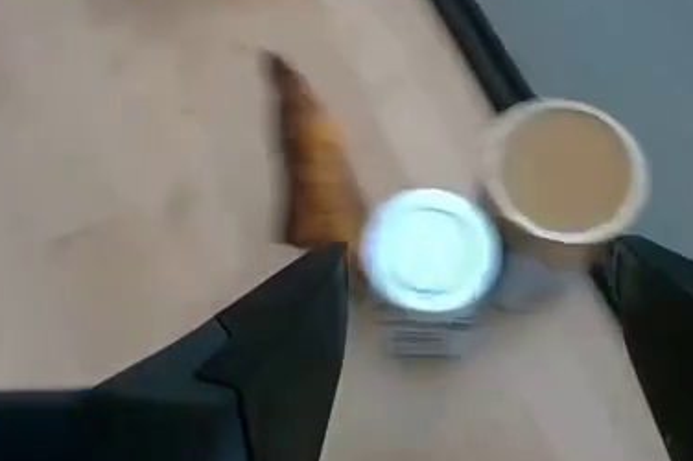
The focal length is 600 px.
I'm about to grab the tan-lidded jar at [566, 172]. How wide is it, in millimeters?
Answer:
about 57 millimeters
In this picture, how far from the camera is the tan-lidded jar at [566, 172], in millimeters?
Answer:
about 216 millimeters
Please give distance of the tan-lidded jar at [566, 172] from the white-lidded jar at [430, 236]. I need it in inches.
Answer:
about 2 inches
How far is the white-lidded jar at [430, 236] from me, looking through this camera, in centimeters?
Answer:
about 21 centimeters
